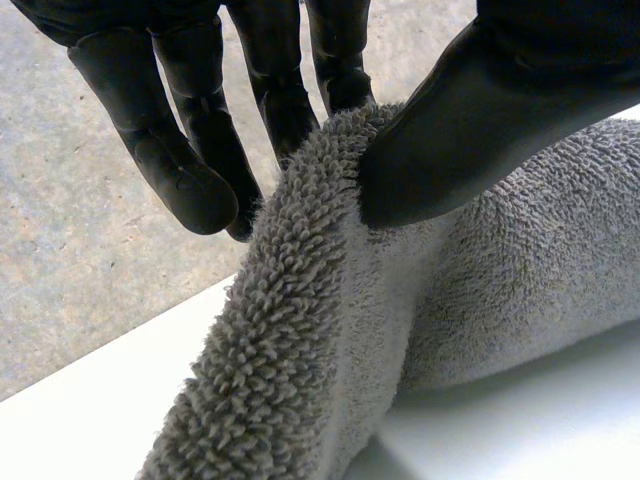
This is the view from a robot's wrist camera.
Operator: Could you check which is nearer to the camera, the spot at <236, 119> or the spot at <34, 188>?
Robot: The spot at <34, 188>.
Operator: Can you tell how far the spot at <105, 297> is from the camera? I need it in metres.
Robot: Approx. 0.555 meters.
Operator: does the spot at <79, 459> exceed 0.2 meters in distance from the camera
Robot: Yes.
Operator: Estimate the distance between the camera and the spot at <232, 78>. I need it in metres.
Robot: Approx. 0.599 meters.
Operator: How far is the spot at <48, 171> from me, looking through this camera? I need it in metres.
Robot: Approx. 0.507 meters.
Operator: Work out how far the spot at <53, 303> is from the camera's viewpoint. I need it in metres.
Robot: Approx. 0.527 meters.
